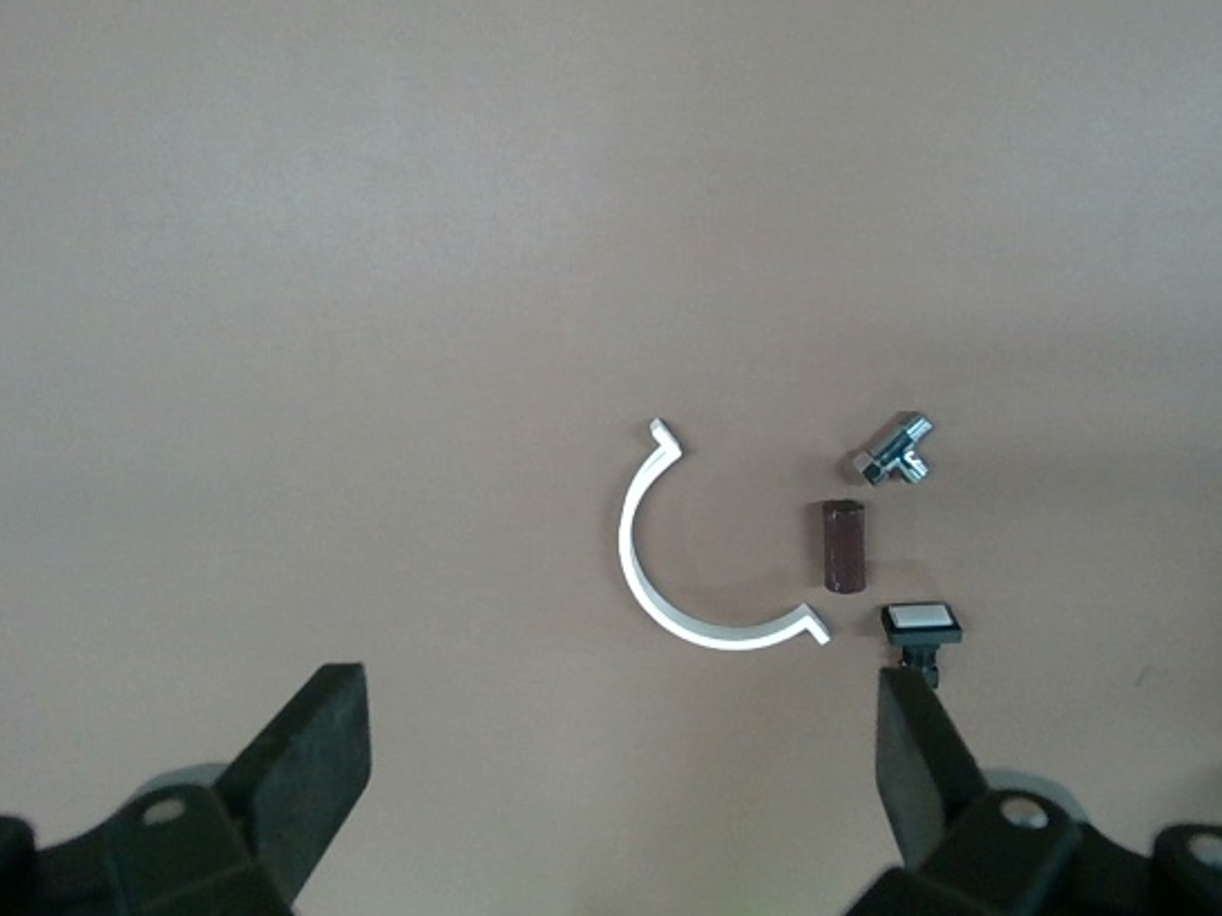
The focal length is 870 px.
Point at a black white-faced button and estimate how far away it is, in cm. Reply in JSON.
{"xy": [919, 624], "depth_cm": 61.3}
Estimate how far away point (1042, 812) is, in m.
0.101
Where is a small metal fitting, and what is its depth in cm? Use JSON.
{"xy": [901, 450], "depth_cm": 59.8}
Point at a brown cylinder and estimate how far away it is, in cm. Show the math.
Location: (850, 546)
Opposite edges: (842, 500), (845, 592)
Apparent size = sqrt((845 - 842)**2 + (592 - 500)**2) = 92 px
Real size ~ 6.5 cm
Depth = focal length * real size / apparent size = 870 * 6.5 / 92 = 61.5 cm
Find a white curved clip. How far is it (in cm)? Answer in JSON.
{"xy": [666, 613], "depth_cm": 62.0}
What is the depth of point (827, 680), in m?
0.643
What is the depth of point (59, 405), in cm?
61.6
